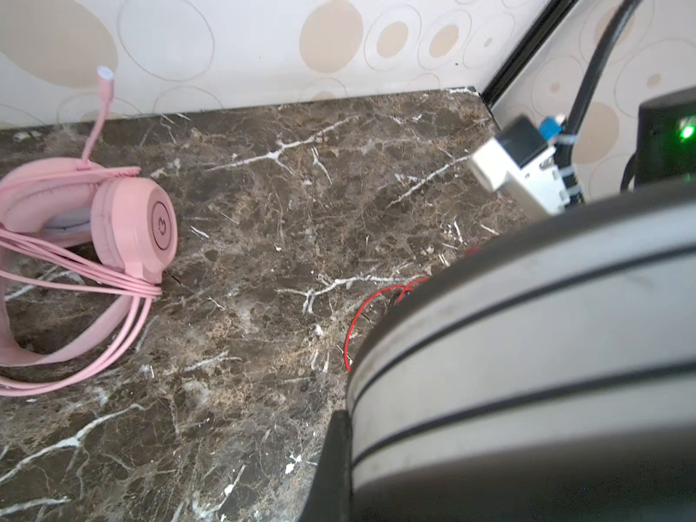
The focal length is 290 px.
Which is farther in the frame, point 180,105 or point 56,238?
point 180,105

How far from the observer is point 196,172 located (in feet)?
1.399

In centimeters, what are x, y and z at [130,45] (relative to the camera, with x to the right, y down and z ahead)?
(-26.3, -24.4, 36.4)

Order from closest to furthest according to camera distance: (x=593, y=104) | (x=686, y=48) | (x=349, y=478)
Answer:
1. (x=349, y=478)
2. (x=686, y=48)
3. (x=593, y=104)

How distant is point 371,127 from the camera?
21.31 inches

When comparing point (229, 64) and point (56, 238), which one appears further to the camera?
point (229, 64)

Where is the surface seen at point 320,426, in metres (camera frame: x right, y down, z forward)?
(-0.033, 0.188, 0.357)

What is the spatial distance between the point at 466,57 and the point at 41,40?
64.8 cm

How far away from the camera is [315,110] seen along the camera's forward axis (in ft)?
1.707

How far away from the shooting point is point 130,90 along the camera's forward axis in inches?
16.08

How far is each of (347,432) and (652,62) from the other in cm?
70.5

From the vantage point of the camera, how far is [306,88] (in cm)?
50.9

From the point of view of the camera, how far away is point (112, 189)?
29.5 centimetres

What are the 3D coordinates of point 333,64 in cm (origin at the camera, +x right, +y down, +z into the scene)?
(-2.3, -30.7, 49.0)

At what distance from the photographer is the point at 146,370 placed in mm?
334

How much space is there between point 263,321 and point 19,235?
0.242 metres

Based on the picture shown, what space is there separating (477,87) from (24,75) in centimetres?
77.3

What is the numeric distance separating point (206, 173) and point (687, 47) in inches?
28.74

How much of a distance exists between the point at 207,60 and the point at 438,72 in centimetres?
43.4

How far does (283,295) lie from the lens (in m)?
0.399

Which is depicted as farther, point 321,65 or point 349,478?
point 321,65

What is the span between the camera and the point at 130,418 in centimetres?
31.7

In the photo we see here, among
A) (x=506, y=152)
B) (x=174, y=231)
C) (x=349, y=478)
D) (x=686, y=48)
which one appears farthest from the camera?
(x=686, y=48)
